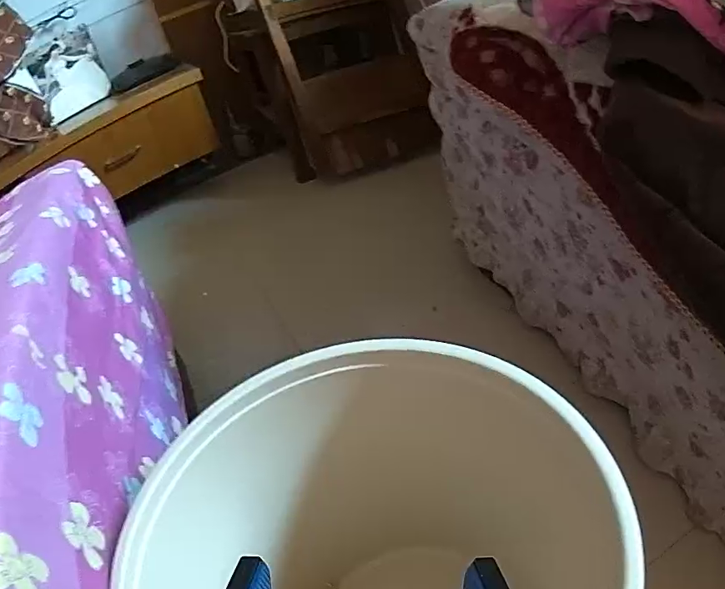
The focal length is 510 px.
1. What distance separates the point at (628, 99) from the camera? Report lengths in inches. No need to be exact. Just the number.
13
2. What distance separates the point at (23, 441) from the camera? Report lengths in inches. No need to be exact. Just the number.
9
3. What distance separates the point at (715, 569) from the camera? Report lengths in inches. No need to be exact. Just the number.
17
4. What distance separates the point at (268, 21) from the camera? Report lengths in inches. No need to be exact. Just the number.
44
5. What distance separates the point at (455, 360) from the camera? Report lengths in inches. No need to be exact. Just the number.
11
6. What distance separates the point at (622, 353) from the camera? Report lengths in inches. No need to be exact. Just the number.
21
